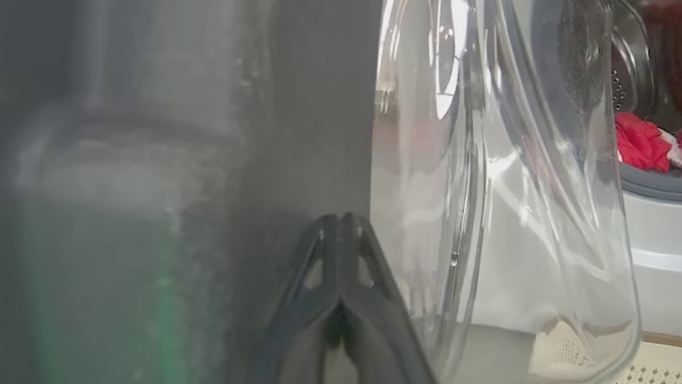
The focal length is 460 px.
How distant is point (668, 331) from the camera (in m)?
0.542

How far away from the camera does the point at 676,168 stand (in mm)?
494

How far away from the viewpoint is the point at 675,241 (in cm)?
50.0

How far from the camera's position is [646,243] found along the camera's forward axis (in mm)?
515

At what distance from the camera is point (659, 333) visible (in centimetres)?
53.4

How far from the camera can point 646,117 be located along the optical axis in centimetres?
78.2

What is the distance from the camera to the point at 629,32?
0.732 meters
